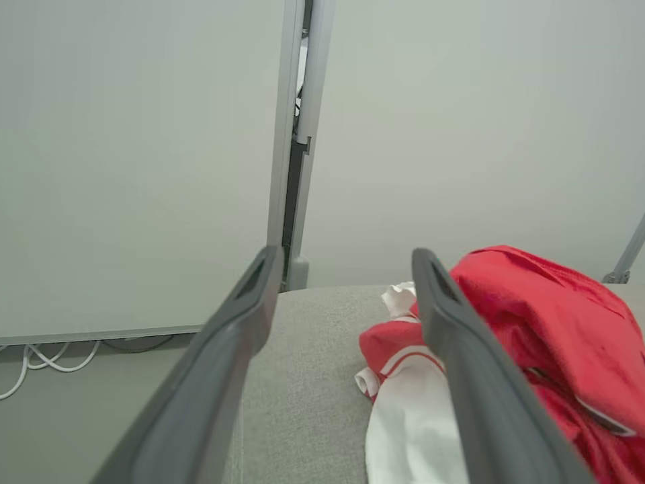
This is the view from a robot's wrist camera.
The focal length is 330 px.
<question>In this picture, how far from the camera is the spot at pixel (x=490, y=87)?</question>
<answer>0.626 m</answer>
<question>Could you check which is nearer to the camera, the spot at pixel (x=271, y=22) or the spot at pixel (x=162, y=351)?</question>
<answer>The spot at pixel (x=271, y=22)</answer>
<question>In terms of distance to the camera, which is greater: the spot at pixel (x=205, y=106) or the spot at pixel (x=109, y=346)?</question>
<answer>The spot at pixel (x=109, y=346)</answer>
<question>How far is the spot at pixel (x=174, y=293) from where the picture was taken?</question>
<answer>0.695 m</answer>
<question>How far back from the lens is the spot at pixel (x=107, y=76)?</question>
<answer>0.505 m</answer>
